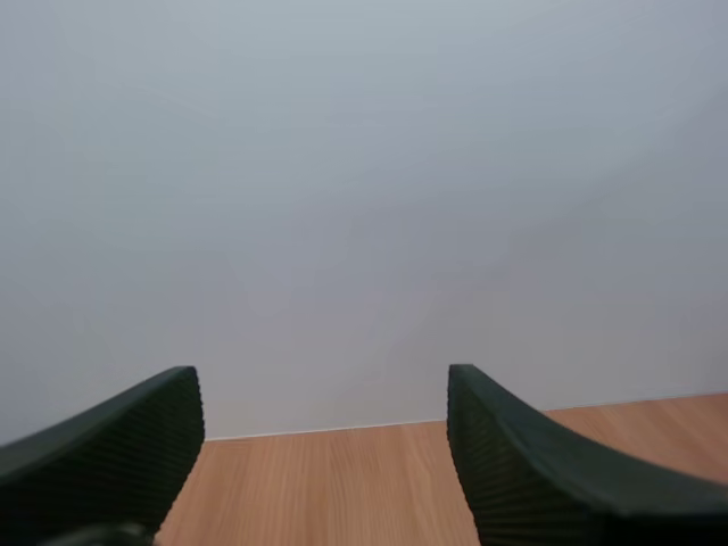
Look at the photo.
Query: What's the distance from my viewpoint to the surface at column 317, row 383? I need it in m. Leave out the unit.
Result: 0.550
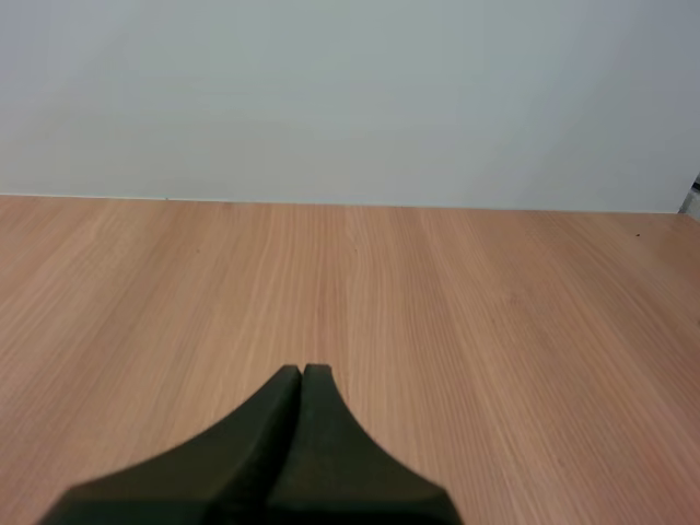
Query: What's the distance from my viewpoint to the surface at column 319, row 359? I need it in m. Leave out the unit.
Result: 0.294
